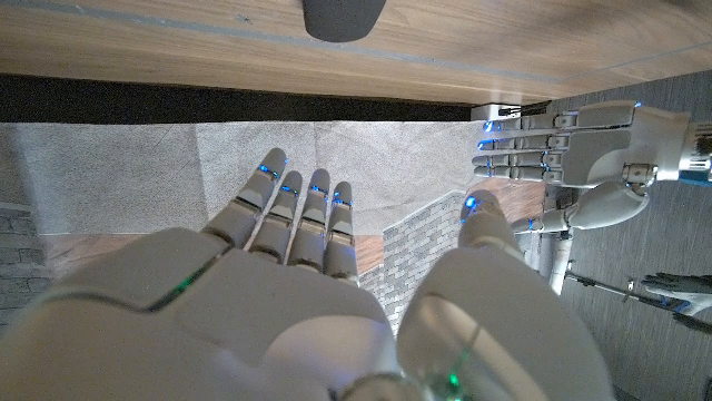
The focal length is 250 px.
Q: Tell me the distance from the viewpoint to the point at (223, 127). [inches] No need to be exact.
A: About 18 in.
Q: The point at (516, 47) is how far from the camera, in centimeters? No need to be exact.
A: About 35 cm.
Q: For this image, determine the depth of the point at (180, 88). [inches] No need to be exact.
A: About 18 in.
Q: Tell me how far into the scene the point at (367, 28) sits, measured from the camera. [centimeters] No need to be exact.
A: About 22 cm.
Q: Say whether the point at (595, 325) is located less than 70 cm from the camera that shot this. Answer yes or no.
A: No.
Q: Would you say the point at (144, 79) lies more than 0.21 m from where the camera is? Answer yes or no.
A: Yes.
